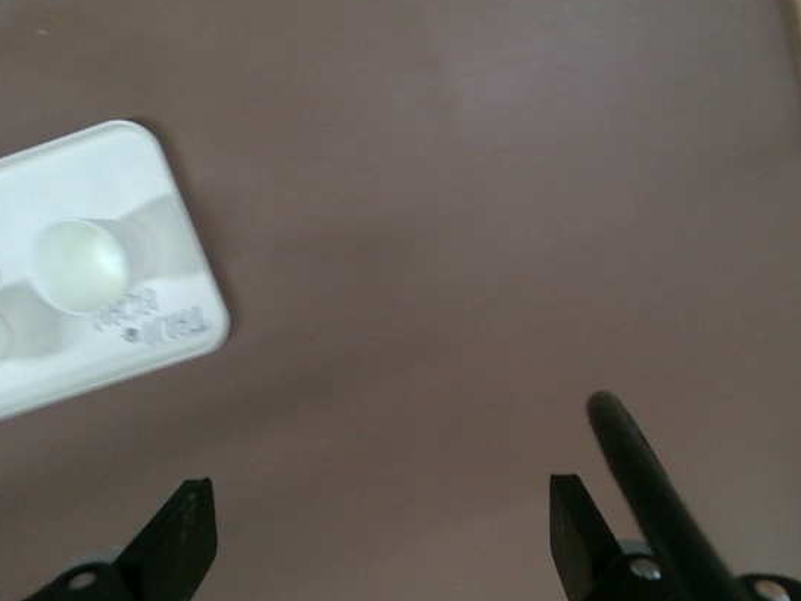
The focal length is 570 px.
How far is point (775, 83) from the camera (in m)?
0.497
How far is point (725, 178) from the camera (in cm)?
51.4
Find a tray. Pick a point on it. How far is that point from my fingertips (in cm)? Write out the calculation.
Where the fingertips would meet: pixel (381, 483), depth ≈ 16.4 cm
Tray: pixel (128, 164), depth ≈ 50.3 cm
Ahead = object depth - fingertip depth = 50.3 - 16.4 = 33.9 cm
Right of the fingertips ≈ -24.7 cm
Down from the fingertips ≈ -15.9 cm
Total distance = √(ahead² + right² + down²) = √(33.9² + (-24.7)² + (-15.9)²) = 44.9 cm
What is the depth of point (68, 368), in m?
0.541
